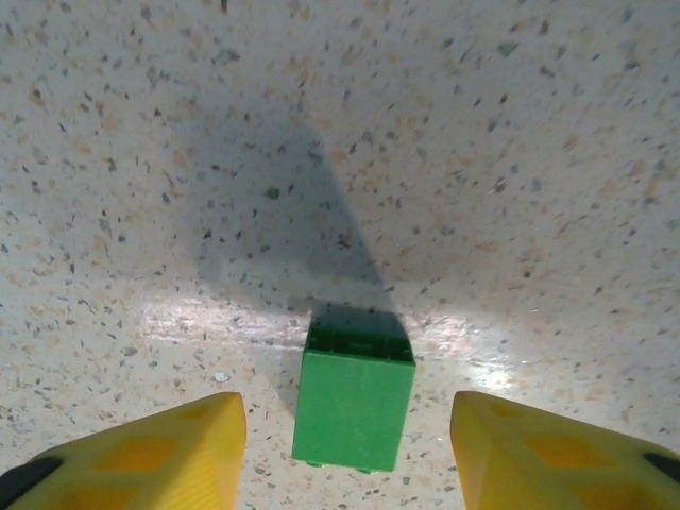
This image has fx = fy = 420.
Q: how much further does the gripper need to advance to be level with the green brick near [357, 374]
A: around 0.021 m
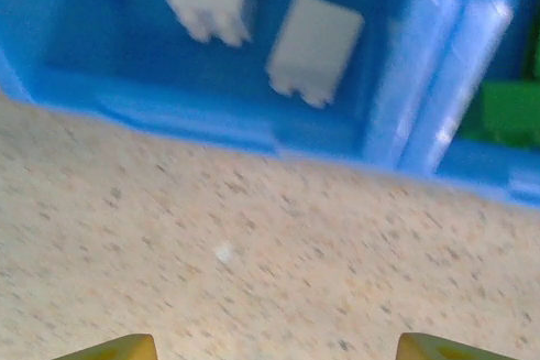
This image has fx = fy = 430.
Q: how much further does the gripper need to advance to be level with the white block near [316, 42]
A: around 0.133 m
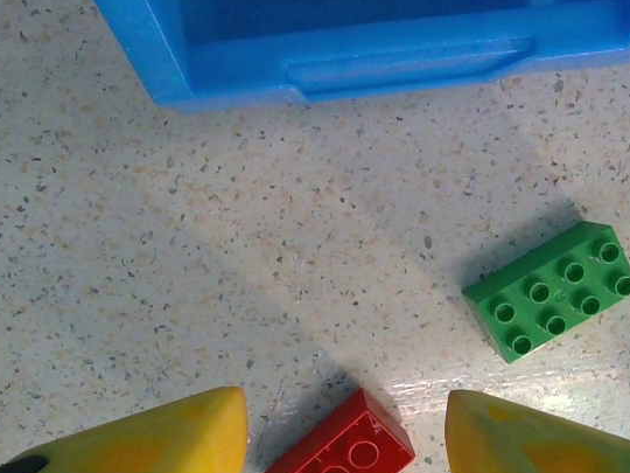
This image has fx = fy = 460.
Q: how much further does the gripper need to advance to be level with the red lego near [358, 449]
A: around 0.064 m
